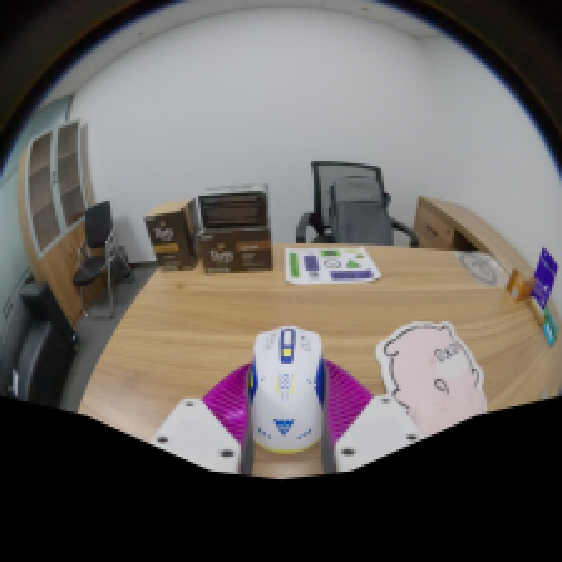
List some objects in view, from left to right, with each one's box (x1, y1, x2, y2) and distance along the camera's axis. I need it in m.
1. brown cardboard box: [146, 201, 198, 271], 0.426 m
2. brown cardboard box: [198, 226, 273, 273], 0.438 m
3. white sticker sheet: [286, 246, 381, 284], 0.487 m
4. black office chair: [296, 161, 419, 248], 1.053 m
5. gray backpack: [329, 176, 394, 246], 1.055 m
6. pink pig mouse pad: [376, 321, 487, 437], 0.252 m

